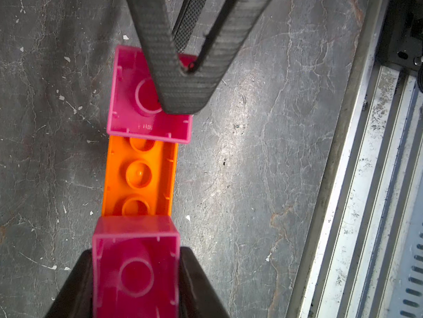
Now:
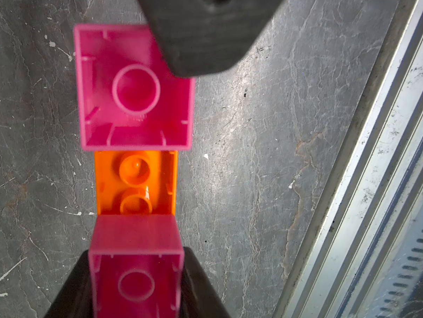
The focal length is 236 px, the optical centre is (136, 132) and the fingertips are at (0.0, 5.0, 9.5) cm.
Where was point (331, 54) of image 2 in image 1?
[294, 138]
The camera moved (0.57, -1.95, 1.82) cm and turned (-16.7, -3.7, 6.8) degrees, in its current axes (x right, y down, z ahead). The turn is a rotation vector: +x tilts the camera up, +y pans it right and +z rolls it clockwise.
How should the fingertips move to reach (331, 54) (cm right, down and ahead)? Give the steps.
Same point in image 1: (294, 138)
Lens distortion: small
With the camera's turn undone = (294, 138) rotated by (16.7, 3.7, -6.8) degrees = (321, 44)
Parallax in x = 321 − 331 = -10 px
Pixels from centre = 321 − 136 = 185 px
Depth = (focal length × move right − pixels from centre × move ahead) ÷ parallax = (236 × 0.57 − 185 × 1.82) ÷ (-10) = (134.52 − 336.7) ÷ (-10) = -202.18 ÷ (-10) = 20.2 cm
Right of the camera ≈ 16.7 cm
Down from the camera ≈ -6.2 cm
From the fingertips = (right, down, depth) − fingertips = (16.7, -6.2, 20.2) − (0.0, 5.0, 9.5) = (16.7, -11.2, 10.7) cm
Would the fingertips close on that exact spot? no
